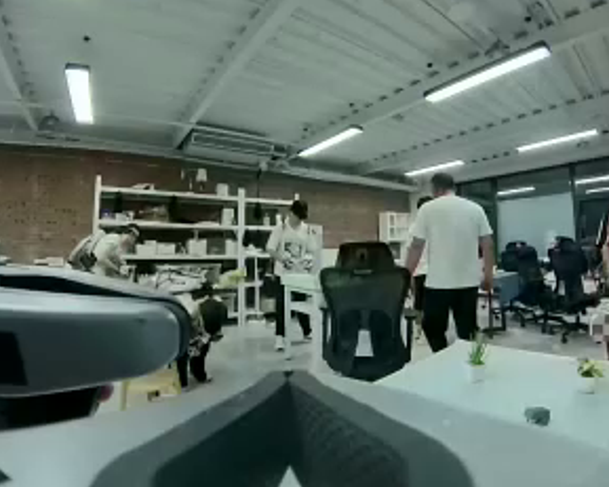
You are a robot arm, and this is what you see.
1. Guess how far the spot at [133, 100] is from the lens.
About 343 cm from the camera.
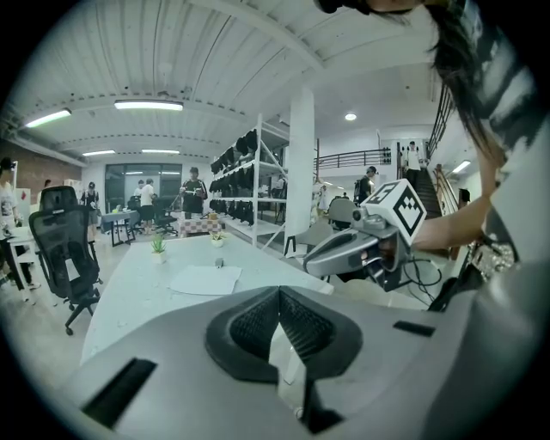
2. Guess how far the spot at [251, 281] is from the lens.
About 39 cm from the camera.
